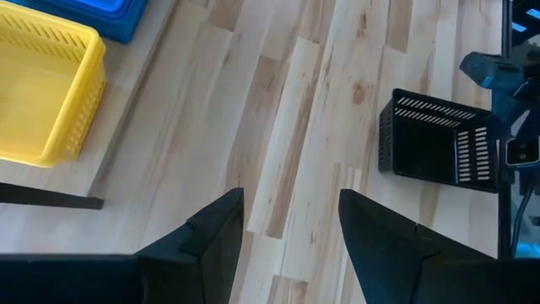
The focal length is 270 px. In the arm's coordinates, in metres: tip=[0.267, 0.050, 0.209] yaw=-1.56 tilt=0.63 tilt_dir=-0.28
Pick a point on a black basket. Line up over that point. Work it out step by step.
Black basket: pixel (437, 132)
Spot straight below the gripper: (241, 218)
Gap right in the picture ≈ 0.298 m
Gap up in the picture ≈ 0.130 m
Picture right, in the arm's axes = (cos(yaw), sin(yaw)) = (cos(-1.56), sin(-1.56)) = (0.011, -1.000)
Picture up, in the arm's axes = (-sin(yaw), cos(yaw)) = (1.000, 0.011)
Move = gap right × picture right + gap up × picture up = 0.298 × (0.011, -1.000) + 0.130 × (1.000, 0.011) = (0.133, -0.297) m
Target = tip + move = (0.267, 0.050) + (0.133, -0.297) = (0.400, -0.247) m
Length of the move = √(0.133² + (-0.297)²) = 0.325 m
Lined up before moving (within 0.02 m)? 0.325 ≥ 0.02, so no
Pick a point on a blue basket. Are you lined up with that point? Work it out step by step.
Blue basket: pixel (116, 29)
Spot straight below the gripper: (241, 218)
Gap right in the picture ≈ -0.132 m
Gap up in the picture ≈ 0.171 m
Picture right, in the arm's axes = (cos(yaw), sin(yaw)) = (cos(-1.56), sin(-1.56)) = (0.011, -1.000)
Picture up, in the arm's axes = (-sin(yaw), cos(yaw)) = (1.000, 0.011)
Move = gap right × picture right + gap up × picture up = -0.132 × (0.011, -1.000) + 0.171 × (1.000, 0.011) = (0.170, 0.134) m
Target = tip + move = (0.267, 0.050) + (0.170, 0.134) = (0.437, 0.184) m
Length of the move = √(0.170² + 0.134²) = 0.216 m
Lined up (within 0.02 m)? 0.216 ≥ 0.02, so no
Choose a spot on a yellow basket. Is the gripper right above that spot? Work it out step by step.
Yellow basket: pixel (51, 47)
Spot straight below the gripper: (241, 218)
Gap right in the picture ≈ -0.182 m
Gap up in the picture ≈ 0.145 m
Picture right, in the arm's axes = (cos(yaw), sin(yaw)) = (cos(-1.56), sin(-1.56)) = (0.011, -1.000)
Picture up, in the arm's axes = (-sin(yaw), cos(yaw)) = (1.000, 0.011)
Move = gap right × picture right + gap up × picture up = -0.182 × (0.011, -1.000) + 0.145 × (1.000, 0.011) = (0.143, 0.184) m
Target = tip + move = (0.267, 0.050) + (0.143, 0.184) = (0.410, 0.234) m
Length of the move = √(0.143² + 0.184²) = 0.233 m
Lined up (within 0.02 m)? 0.233 ≥ 0.02, so no
